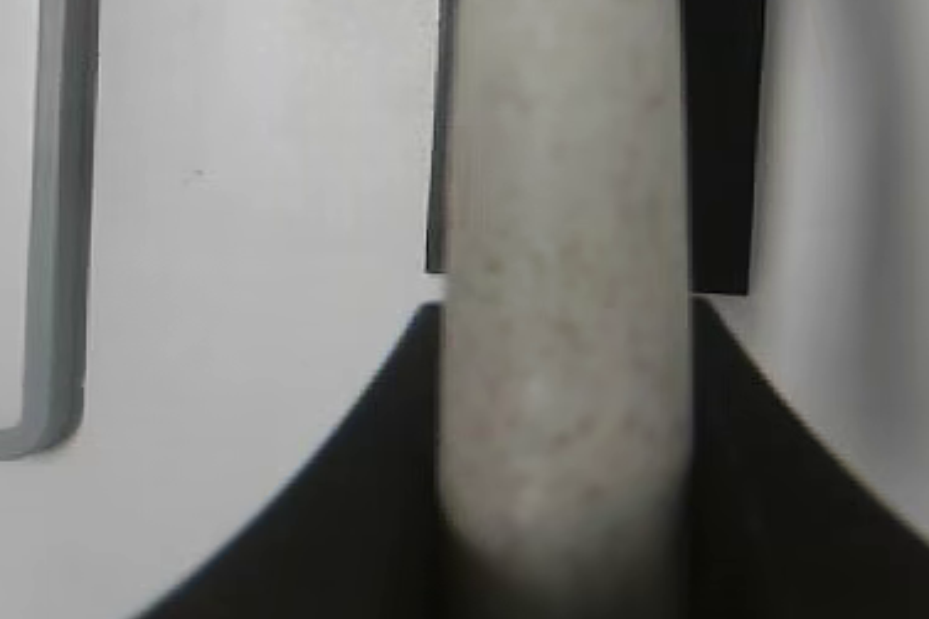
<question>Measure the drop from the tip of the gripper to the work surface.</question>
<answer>About 174mm.</answer>
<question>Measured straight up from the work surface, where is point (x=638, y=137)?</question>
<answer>About 220mm.</answer>
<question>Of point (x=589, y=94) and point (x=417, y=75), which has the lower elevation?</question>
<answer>Point (x=417, y=75).</answer>
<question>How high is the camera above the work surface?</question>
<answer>About 294mm.</answer>
